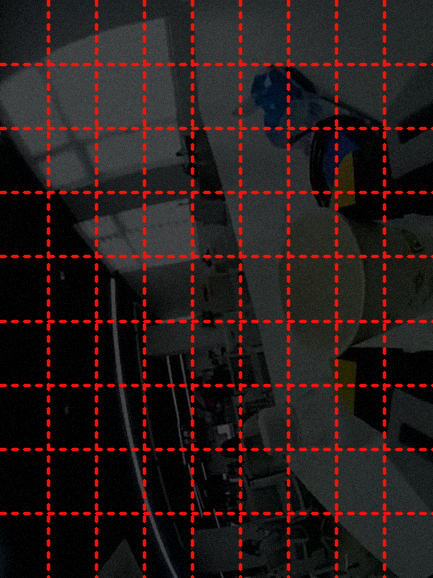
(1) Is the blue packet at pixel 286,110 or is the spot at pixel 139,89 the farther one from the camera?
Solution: The spot at pixel 139,89, by depth.
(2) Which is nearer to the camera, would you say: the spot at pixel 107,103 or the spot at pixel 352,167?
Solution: The spot at pixel 352,167 is the nearer one.
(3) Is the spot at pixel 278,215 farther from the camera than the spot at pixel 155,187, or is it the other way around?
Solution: That would be the spot at pixel 155,187.
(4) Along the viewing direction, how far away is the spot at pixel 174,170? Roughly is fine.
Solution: It's roughly 3.0 metres from the lens.
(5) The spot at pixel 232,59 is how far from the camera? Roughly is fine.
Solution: Looks like 0.6 metres.
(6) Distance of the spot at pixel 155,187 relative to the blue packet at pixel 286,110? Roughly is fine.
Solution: It's about 3.3 metres.
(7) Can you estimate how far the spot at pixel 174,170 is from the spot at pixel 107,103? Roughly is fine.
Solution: That's roughly 1.3 metres.
